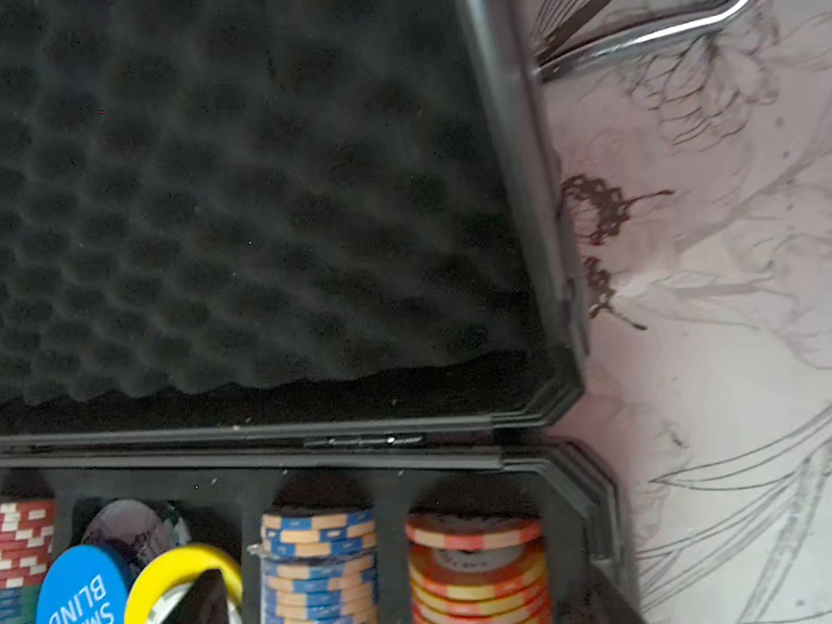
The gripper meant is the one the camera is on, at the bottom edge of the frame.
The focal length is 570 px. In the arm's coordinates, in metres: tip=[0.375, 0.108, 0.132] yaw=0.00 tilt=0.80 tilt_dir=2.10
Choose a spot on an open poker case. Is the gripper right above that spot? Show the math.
Open poker case: at (481, 45)
Where the gripper would land: (506, 534)
Gap right in the image ≈ 0.015 m (as if seen from straight overhead; perspective puts the point's pixel left of the landing spot)
Gap up in the image ≈ 0.095 m
Image right, in the arm's axes = (cos(yaw), sin(yaw)) = (cos(0.00), sin(0.00)) = (1.000, 0.000)
Image up, in the arm's axes = (-sin(yaw), cos(yaw)) = (0.000, 1.000)
Move = gap right × image right + gap up × image up = 0.015 × (1.000, 0.000) + 0.095 × (0.000, 1.000) = (0.015, 0.095) m
New position = tip + move = (0.375, 0.108) + (0.015, 0.095) = (0.390, 0.203) m
Distance to move = √(0.015² + 0.095²) = 0.096 m
Lined up (within 0.02 m)? 0.096 ≥ 0.02, so no
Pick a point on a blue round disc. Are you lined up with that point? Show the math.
Blue round disc: at (82, 620)
Where the gripper would land: (506, 534)
Gap right in the image ≈ -0.168 m
Gap up in the image ≈ -0.046 m
Image right, in the arm's axes = (cos(yaw), sin(yaw)) = (cos(0.00), sin(0.00)) = (1.000, 0.000)
Image up, in the arm's axes = (-sin(yaw), cos(yaw)) = (0.000, 1.000)
Move = gap right × image right + gap up × image up = -0.168 × (1.000, 0.000) + (-0.046) × (0.000, 1.000) = (-0.168, -0.046) m
New position = tip + move = (0.375, 0.108) + (-0.168, -0.046) = (0.207, 0.062) m
Distance to move = √((-0.168)² + (-0.046)²) = 0.174 m
Lined up (within 0.02 m)? 0.174 ≥ 0.02, so no
